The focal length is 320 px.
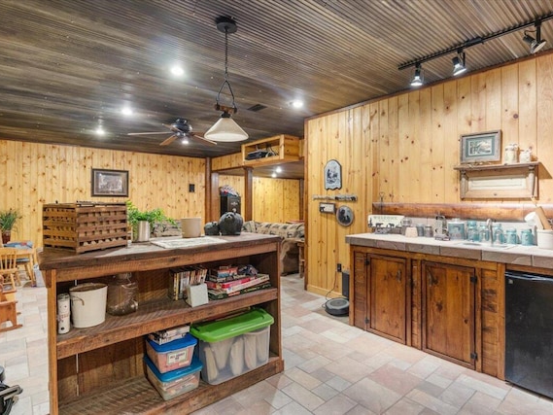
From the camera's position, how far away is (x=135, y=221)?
2.13 m

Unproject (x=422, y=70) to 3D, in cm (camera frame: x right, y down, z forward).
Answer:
(140, -132, 310)

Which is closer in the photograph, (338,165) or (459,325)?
(459,325)

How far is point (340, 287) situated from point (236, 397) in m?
2.38

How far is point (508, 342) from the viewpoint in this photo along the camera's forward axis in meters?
2.27

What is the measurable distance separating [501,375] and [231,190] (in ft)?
24.9

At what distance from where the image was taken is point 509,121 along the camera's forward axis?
2.89 m

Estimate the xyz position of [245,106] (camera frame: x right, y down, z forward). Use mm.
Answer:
(-408, -1316, 4154)

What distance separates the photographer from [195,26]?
2258mm

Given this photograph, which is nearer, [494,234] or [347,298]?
[494,234]

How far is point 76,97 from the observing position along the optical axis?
367 cm

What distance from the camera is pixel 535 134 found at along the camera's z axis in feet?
9.08

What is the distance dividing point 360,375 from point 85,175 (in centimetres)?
670

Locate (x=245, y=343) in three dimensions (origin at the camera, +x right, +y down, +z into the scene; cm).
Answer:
(-22, 95, 223)

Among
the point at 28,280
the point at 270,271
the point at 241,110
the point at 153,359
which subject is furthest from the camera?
the point at 28,280

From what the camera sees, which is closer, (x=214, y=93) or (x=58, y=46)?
(x=58, y=46)

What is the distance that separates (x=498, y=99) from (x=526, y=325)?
197 cm

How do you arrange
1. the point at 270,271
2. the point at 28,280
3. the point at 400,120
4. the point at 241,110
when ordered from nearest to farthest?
the point at 270,271 → the point at 400,120 → the point at 241,110 → the point at 28,280

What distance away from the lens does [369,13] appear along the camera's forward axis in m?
2.17

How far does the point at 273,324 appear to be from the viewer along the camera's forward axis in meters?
2.45

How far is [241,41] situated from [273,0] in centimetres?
55

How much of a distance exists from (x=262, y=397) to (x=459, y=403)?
1267mm

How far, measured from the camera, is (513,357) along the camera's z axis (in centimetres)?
225
